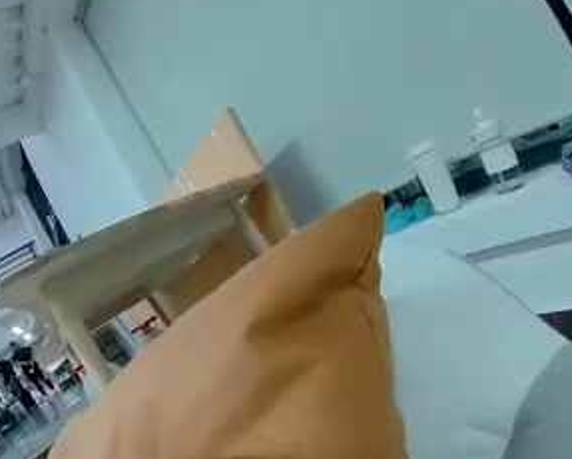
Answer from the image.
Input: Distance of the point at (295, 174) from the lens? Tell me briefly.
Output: About 48.4 inches.
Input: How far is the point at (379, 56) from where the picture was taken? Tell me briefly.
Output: Somewhere near 34.7 inches.
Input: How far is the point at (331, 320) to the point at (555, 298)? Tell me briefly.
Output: I'd say 30.9 inches.
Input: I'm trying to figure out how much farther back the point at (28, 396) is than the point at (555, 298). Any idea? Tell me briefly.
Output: 141.8 inches more distance.
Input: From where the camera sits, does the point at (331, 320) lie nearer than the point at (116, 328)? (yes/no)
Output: Yes
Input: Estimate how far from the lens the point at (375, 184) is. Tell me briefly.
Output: Approximately 40.6 inches.
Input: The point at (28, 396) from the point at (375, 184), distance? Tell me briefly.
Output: Around 277.5 inches, point to point.
